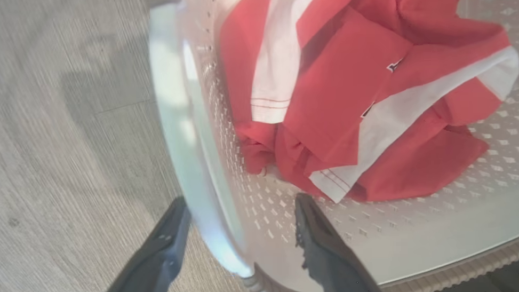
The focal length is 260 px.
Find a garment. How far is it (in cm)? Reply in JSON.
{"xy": [407, 69], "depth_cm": 17.4}
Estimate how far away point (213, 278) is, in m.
0.330
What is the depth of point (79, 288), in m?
0.310
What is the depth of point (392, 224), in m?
0.214
